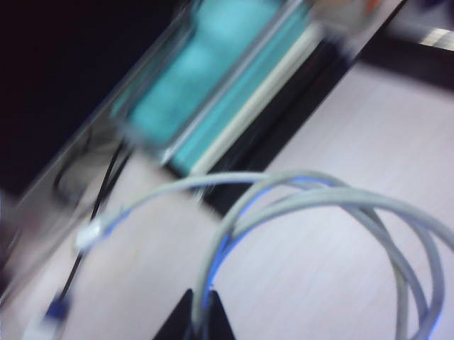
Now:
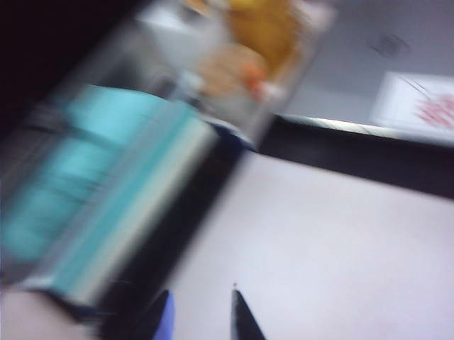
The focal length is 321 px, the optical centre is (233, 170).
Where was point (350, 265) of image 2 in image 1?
[433, 178]
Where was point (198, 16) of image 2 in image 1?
out of view
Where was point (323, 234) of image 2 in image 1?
[410, 149]
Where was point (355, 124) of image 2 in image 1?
out of view
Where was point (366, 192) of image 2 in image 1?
out of view
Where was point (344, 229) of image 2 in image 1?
[434, 145]
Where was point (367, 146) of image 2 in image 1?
out of view
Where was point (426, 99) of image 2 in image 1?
out of view
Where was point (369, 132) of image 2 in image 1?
out of view
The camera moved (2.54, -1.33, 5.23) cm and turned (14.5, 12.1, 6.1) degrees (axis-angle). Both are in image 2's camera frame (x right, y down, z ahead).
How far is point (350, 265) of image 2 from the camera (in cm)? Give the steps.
In image 1: (433, 178)
Lens distortion: small
Without the rotation = (433, 178) rotated by (-14.5, -12.1, -6.1) degrees = (357, 240)
Disparity in y = 240 - 265 = -25 px
Pixels from centre = 240 - 170 = 70 px
Depth = (focal length × move down - pixels from centre × move ahead) / disparity = (321 × (-1.33) - 70 × 5.23) / (-25) = (-426.93 - 366.1) / (-25) = -793.03 / (-25) = 31.7 cm
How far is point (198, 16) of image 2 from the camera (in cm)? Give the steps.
In image 1: out of view, so can't triangulate
Depth ≈ 46.2 cm
